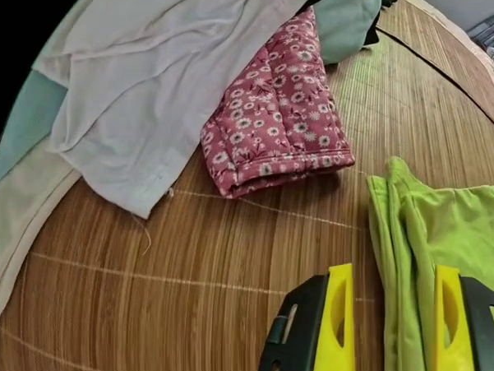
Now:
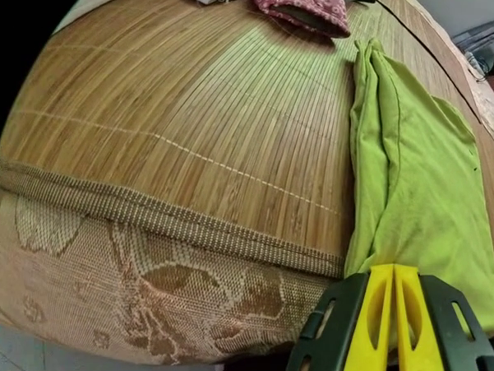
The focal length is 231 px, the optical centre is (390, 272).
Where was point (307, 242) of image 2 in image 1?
out of view
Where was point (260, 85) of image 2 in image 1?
hidden
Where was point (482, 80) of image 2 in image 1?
out of view
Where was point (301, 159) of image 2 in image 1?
out of view
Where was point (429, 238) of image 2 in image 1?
out of view
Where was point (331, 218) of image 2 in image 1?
out of view
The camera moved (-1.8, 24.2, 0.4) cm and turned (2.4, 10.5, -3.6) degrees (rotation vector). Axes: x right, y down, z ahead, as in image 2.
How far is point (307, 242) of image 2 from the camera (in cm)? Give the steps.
In image 1: out of view, so can't triangulate
Depth by eye ≈ 16.5 cm
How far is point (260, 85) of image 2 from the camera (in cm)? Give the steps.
In image 1: hidden, so can't triangulate
Depth by eye ≈ 14.9 cm
